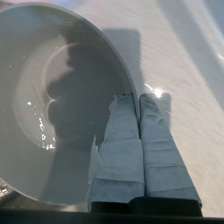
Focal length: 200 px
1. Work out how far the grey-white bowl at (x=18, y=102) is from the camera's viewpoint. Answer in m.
0.178
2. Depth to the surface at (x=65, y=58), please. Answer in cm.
17.1
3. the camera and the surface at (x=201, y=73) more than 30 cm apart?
Nope.
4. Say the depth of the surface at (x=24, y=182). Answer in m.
0.159
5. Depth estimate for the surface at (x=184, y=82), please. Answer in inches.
9.6
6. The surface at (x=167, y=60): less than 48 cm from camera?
Yep.
